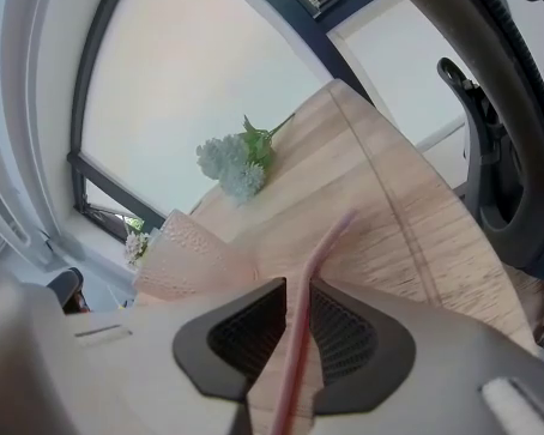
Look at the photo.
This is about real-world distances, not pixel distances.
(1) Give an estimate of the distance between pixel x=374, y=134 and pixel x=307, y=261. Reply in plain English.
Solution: It's about 14.0 cm.
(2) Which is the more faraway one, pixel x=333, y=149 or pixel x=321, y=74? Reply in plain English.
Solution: Pixel x=321, y=74 sits farther back.
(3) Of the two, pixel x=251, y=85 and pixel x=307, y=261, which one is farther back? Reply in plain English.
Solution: Pixel x=251, y=85 is further.
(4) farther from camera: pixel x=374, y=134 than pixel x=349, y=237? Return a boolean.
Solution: true
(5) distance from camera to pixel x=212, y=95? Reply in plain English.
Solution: 72.6 cm.
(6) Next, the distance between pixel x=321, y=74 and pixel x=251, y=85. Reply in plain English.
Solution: Roughly 31.1 cm.
